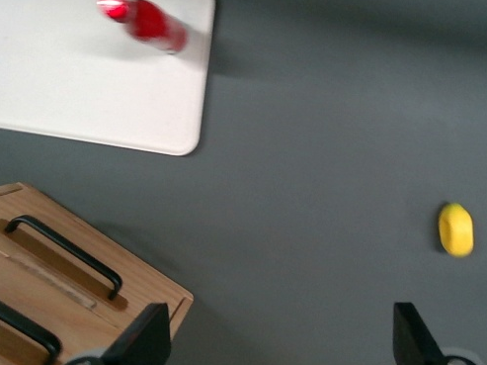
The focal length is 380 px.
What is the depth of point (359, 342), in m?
0.680
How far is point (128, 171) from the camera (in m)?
0.612
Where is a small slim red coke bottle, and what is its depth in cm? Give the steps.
Position in the image: (143, 20)
Edge pixels: (132, 35), (153, 4)
Span in the image = √((153 - 132)² + (35 - 4)²) = 37 px
Physical span ≈ 4.6 cm
Depth = focal length · physical span / span in the image = 380 · 4.6 / 37 = 47.2 cm
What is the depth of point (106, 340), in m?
0.457
